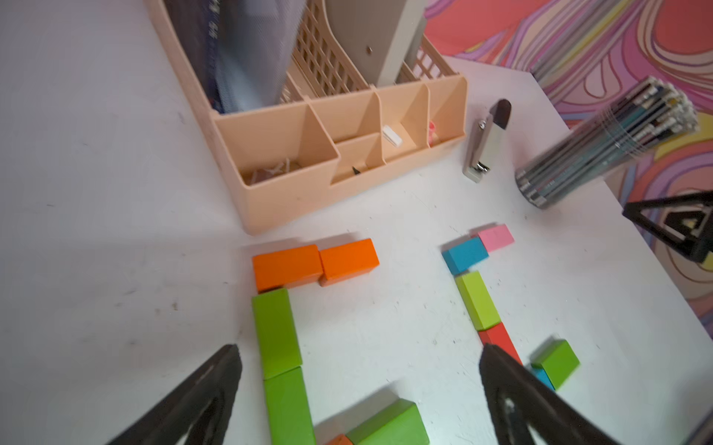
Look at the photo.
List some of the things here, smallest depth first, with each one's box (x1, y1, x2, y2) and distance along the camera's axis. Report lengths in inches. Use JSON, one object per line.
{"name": "green block", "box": [264, 367, 316, 445], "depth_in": 7.0}
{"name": "green block", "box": [252, 289, 302, 380], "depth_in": 7.7}
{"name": "green block", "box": [346, 399, 430, 445], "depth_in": 7.9}
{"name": "orange block", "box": [252, 245, 323, 293], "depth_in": 8.8}
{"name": "orange block", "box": [319, 239, 380, 286], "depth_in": 9.4}
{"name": "green block", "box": [456, 271, 501, 331], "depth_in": 11.3}
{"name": "green block", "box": [531, 340, 580, 390], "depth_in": 11.5}
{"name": "blue block", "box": [442, 237, 489, 276], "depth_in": 12.1}
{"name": "white eraser", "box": [382, 125, 403, 148], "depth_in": 12.9}
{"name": "pencil holder", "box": [515, 78, 697, 209], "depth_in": 13.0}
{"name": "beige plastic desk organizer", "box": [145, 0, 467, 235], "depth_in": 13.1}
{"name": "pink block", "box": [477, 224, 514, 253], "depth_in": 13.3}
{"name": "stapler", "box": [463, 99, 511, 182], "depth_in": 15.7}

